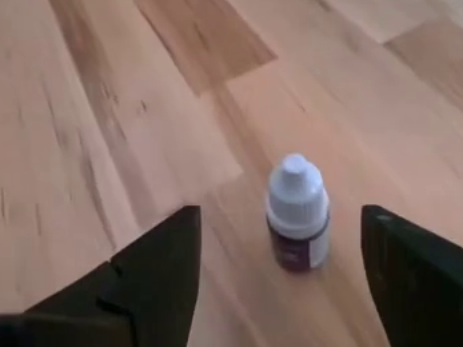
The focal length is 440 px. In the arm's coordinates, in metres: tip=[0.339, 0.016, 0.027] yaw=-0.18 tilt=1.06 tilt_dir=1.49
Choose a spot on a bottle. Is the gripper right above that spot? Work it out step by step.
Bottle: at (298, 199)
Where the gripper would land: (291, 250)
Offset right in the picture ≈ 0.004 m
Offset up in the picture ≈ 0.006 m
Picture right, in the arm's axes = (cos(yaw), sin(yaw)) = (cos(-0.18), sin(-0.18)) = (0.984, -0.179)
Picture up, in the arm's axes = (-sin(yaw), cos(yaw)) = (0.179, 0.984)
Move = offset right * picture right + offset up * picture up = 0.004 * (0.984, -0.179) + 0.006 * (0.179, 0.984) = (0.005, 0.005) m
Goal = tip + move = (0.339, 0.016) + (0.005, 0.005) = (0.344, 0.021) m
Length of the move = sqrt(0.005^2 + 0.005^2) = 0.007 m
Lined up (within 0.02 m)? 0.007 < 0.02, so yes
